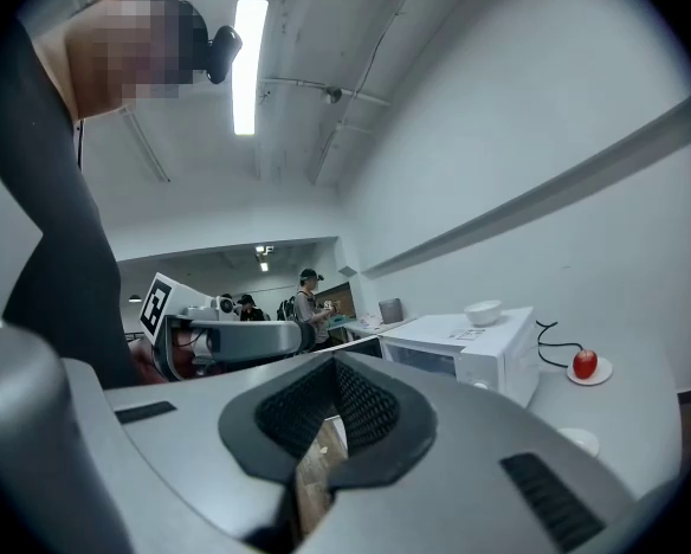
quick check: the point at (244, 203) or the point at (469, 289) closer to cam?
Should be the point at (469, 289).
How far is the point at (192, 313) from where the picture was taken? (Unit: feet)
It's about 0.5 feet away.
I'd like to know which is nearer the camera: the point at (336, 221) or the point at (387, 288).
The point at (387, 288) is the nearer one.
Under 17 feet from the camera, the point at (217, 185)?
Yes
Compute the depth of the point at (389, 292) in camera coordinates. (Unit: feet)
The point at (389, 292) sits about 8.0 feet away.
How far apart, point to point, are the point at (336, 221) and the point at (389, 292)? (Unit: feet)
Roughly 4.8 feet.
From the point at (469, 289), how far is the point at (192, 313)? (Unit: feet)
Approximately 5.8 feet.
